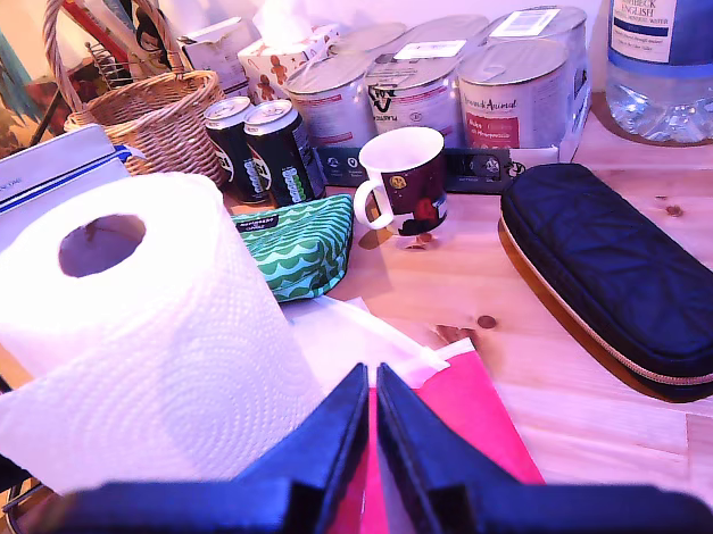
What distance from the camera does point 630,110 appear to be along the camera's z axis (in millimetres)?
537

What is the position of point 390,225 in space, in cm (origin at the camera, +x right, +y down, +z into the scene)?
(3.4, -4.1, 50.9)

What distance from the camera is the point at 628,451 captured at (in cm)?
30.1

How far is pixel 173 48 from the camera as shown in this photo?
2.321 feet

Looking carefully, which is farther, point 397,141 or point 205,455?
point 397,141

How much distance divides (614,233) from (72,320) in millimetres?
353

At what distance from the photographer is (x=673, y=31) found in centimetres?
44.9

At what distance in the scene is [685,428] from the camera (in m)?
0.302

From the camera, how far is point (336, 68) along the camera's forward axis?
0.578 meters

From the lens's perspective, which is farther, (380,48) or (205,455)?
(380,48)

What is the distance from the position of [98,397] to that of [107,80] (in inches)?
33.06

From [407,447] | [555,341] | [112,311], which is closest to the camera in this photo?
[407,447]

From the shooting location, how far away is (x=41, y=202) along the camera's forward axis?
1.814ft

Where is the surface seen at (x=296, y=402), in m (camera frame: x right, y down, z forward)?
(-0.027, 0.062, 0.234)

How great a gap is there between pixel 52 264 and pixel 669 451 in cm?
32.9

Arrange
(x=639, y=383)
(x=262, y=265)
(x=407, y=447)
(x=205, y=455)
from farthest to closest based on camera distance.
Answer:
(x=262, y=265) → (x=639, y=383) → (x=205, y=455) → (x=407, y=447)

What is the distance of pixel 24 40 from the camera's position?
2.990ft

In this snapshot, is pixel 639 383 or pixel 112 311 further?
pixel 639 383

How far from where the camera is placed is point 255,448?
0.215 m

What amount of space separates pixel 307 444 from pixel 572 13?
0.581 metres

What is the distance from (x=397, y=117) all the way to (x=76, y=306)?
0.407 m

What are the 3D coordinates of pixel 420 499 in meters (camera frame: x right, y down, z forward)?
(0.010, 0.035, 0.078)

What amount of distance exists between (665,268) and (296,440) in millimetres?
329
